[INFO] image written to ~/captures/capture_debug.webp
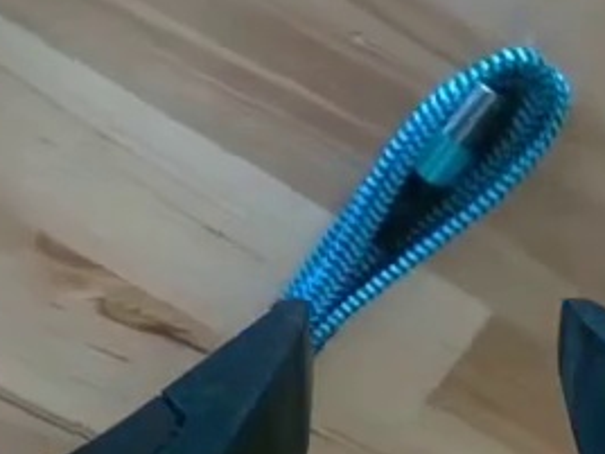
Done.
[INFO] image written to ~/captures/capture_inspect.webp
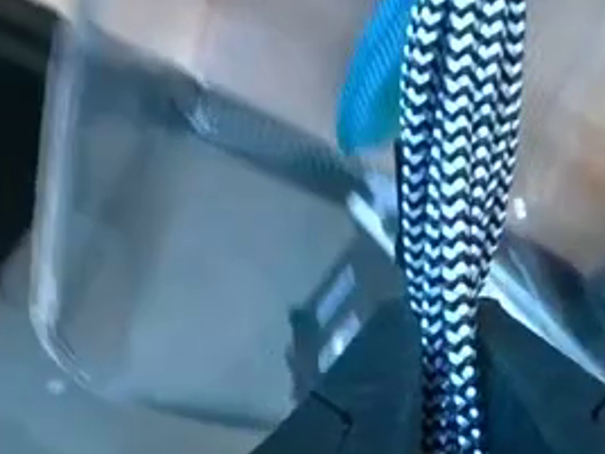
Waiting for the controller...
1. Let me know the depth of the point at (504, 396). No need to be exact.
Around 8 cm.
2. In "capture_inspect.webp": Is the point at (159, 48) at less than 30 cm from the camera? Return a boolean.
True
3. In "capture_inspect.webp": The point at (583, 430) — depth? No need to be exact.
Around 6 cm.
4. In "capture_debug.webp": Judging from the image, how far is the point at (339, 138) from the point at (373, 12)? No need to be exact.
Around 3 cm.
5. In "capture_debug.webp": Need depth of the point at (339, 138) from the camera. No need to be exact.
Around 17 cm.
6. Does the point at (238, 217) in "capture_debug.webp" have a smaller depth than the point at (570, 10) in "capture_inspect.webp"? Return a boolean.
True
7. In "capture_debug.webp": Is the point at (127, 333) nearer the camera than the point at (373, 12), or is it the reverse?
The point at (373, 12).
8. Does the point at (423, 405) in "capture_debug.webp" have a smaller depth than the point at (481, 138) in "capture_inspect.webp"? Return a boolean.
False
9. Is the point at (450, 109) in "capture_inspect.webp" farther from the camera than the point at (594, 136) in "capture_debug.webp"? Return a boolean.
False
